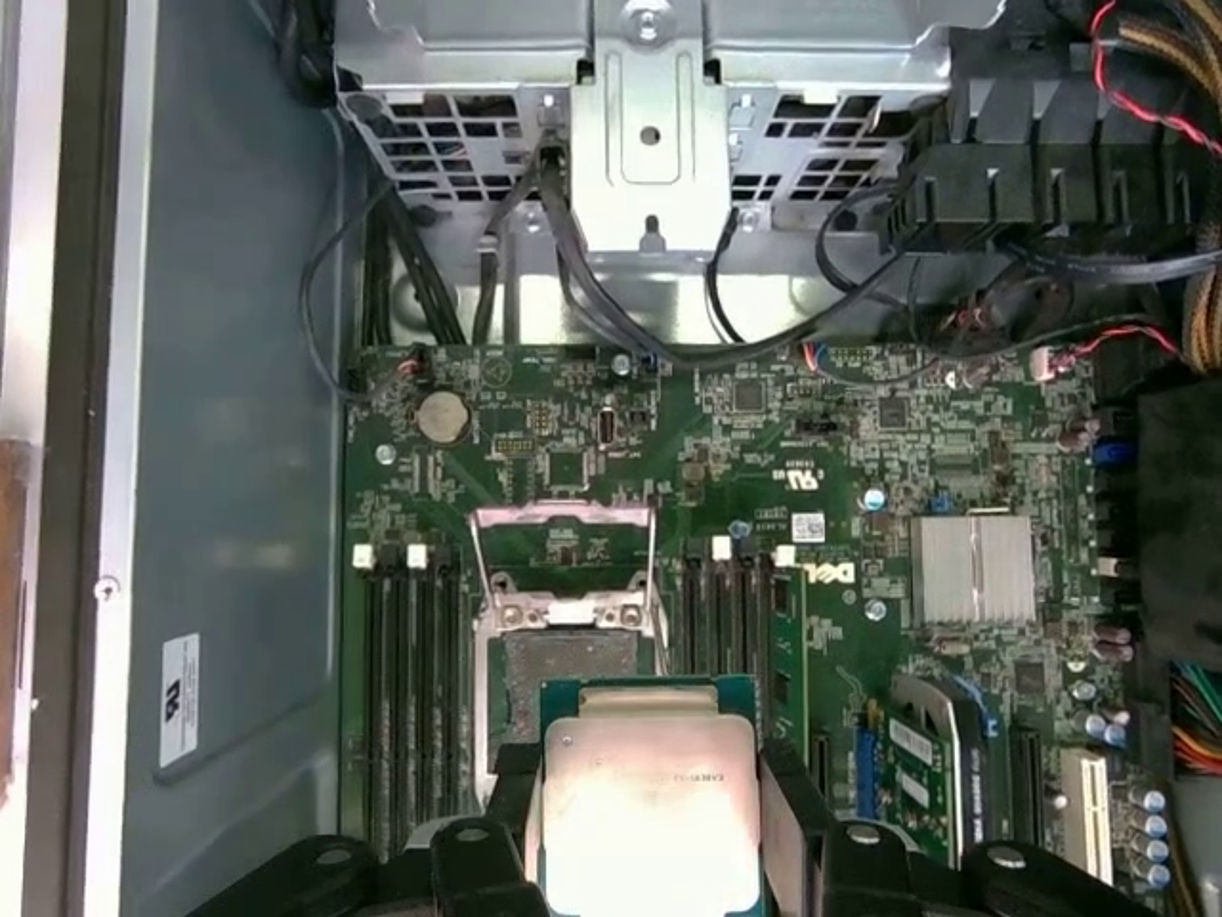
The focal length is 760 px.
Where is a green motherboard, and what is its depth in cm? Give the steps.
Pixel: (791, 495)
Endpoints: (344, 601), (1096, 605)
Apparent span = √((1096 − 344)² + (605 − 601)²) = 752 px
Actual span ≈ 29.9 cm
Depth = focal length × actual span ÷ apparent span = 760 × 29.9 ÷ 752 = 30.2 cm
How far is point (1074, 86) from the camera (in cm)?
23.4
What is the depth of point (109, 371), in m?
0.154
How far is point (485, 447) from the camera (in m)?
0.304
